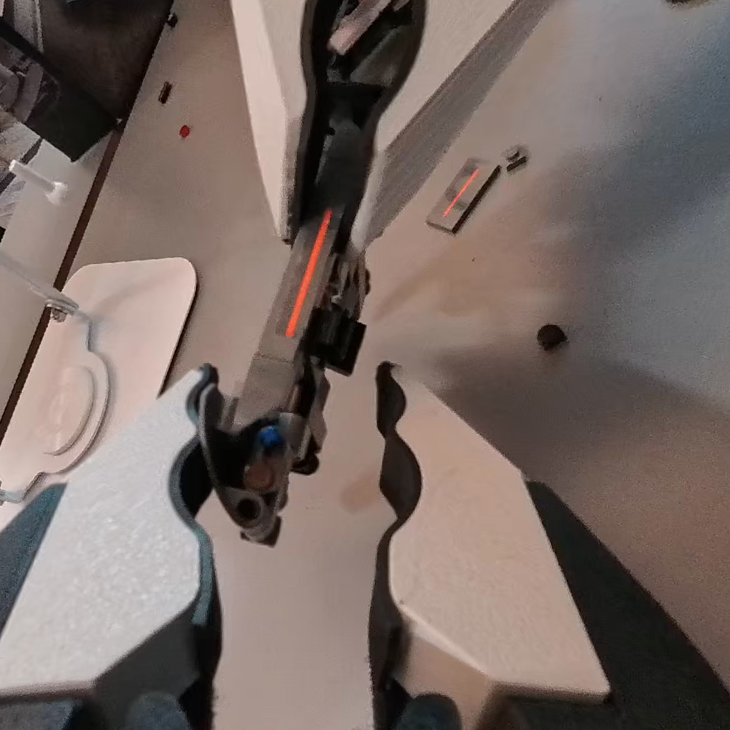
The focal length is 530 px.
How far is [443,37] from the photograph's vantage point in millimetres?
96

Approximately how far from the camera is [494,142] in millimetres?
250

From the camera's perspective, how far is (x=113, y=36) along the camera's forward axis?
0.451 metres

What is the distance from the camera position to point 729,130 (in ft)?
0.667

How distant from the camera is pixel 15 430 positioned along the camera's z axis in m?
0.359

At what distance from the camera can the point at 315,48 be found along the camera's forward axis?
100 millimetres

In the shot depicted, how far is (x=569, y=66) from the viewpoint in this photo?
24.6 centimetres
